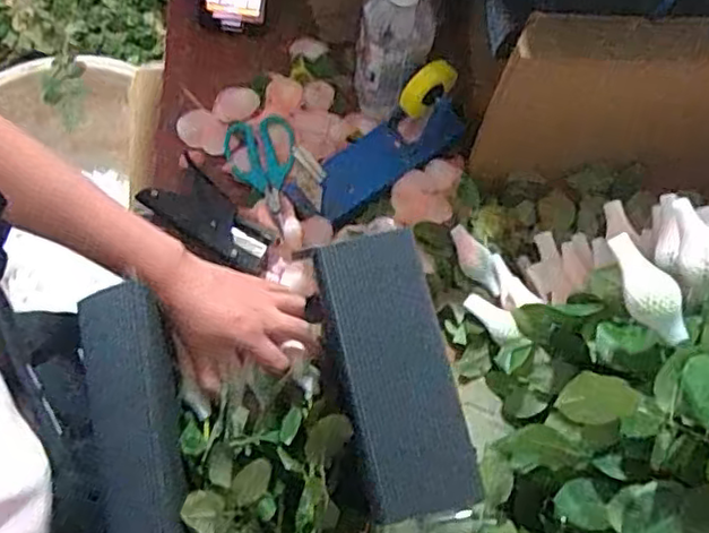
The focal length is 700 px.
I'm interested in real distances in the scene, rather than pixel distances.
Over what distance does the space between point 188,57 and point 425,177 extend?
0.315 meters

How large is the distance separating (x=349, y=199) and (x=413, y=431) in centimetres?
28.4

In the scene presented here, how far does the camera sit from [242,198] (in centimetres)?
75.2

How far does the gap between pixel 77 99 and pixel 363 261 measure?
3.276 ft

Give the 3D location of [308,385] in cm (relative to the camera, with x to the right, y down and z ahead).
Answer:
(-4.3, 11.0, 65.2)

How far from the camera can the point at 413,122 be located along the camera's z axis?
0.751m

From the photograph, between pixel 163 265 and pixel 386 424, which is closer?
pixel 386 424

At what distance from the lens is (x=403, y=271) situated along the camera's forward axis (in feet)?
1.809

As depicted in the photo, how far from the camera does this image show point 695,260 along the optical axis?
517 millimetres

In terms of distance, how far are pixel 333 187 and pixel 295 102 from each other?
124 mm

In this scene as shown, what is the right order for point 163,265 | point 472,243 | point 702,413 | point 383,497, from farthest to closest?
point 472,243 > point 163,265 > point 383,497 > point 702,413

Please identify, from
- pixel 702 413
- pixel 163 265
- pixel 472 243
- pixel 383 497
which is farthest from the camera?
pixel 472 243

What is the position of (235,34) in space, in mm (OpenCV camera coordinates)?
(-139, -272, 818)

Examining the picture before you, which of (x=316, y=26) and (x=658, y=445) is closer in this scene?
(x=658, y=445)

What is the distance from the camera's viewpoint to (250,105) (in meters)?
0.791

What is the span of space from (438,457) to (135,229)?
1.003 ft

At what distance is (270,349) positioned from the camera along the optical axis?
626mm

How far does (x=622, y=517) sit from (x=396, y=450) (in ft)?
0.553

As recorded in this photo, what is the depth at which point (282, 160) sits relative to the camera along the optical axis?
0.771 metres

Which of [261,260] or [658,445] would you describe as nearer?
[658,445]

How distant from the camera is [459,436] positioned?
1.718ft

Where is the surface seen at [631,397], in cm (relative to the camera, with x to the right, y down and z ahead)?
(18.4, 8.7, 47.6)

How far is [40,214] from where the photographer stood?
547mm
